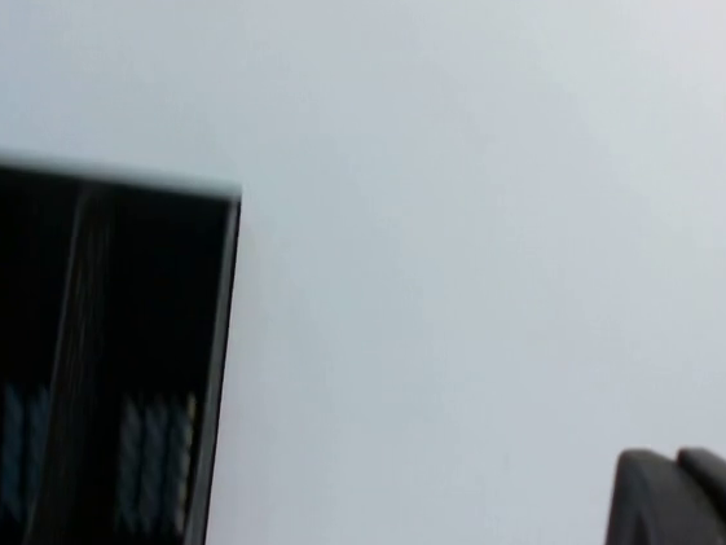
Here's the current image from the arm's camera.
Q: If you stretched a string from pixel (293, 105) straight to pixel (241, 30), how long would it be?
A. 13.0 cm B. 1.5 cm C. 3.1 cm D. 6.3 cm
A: D
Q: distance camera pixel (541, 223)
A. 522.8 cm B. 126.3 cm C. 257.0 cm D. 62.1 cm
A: D
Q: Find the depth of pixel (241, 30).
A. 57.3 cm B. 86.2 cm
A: A
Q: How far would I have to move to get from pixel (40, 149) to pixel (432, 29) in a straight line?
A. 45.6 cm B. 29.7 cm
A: B
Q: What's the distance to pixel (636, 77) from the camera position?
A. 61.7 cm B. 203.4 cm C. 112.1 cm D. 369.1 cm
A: A
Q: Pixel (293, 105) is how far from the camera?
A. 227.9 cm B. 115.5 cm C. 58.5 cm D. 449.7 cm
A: C
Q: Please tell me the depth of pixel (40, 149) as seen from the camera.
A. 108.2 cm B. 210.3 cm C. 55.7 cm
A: C
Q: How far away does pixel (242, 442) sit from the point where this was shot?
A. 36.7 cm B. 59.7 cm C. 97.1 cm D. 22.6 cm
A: B
